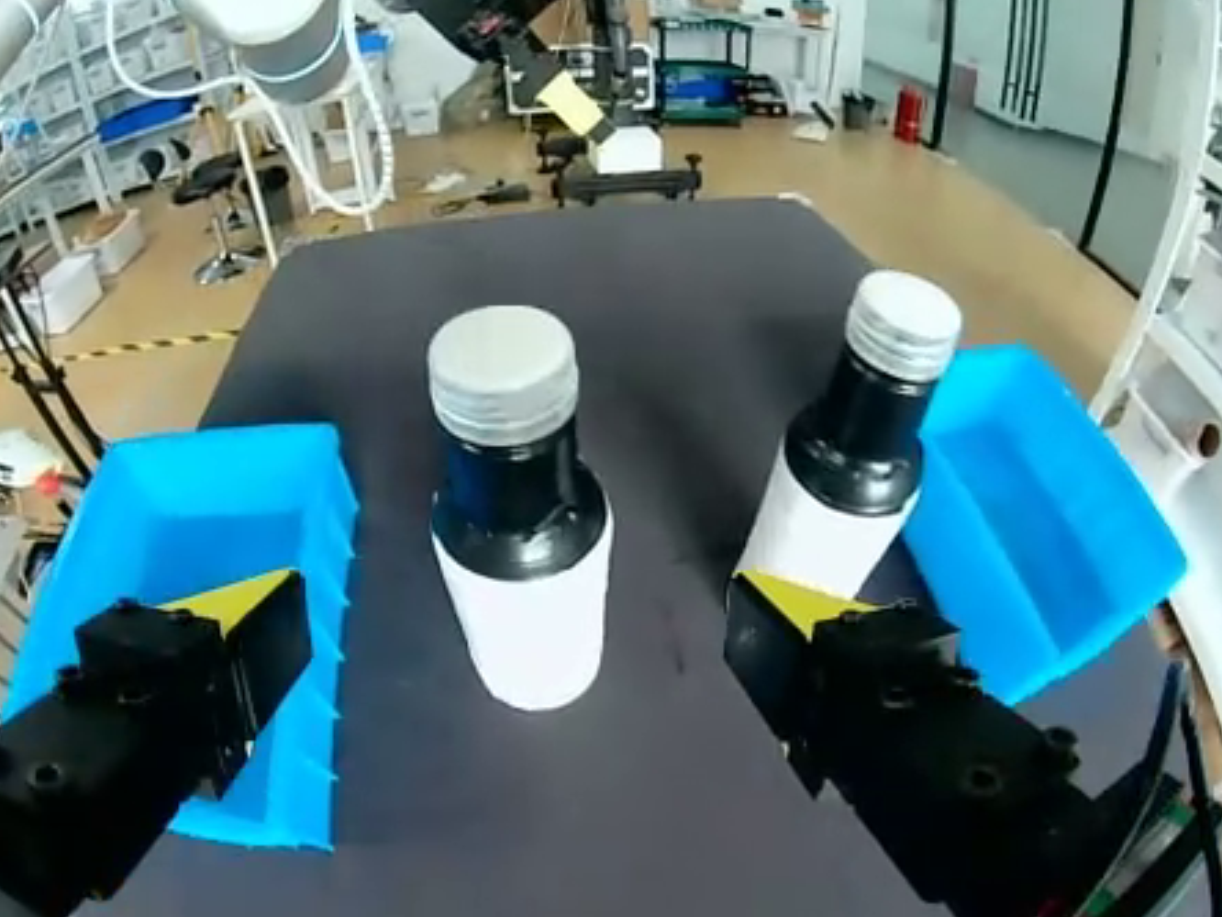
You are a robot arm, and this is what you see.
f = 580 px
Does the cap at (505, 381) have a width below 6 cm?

yes

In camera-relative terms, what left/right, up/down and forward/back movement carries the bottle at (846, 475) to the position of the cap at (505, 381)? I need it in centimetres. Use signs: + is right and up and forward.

[-12.0, 3.5, -4.9]

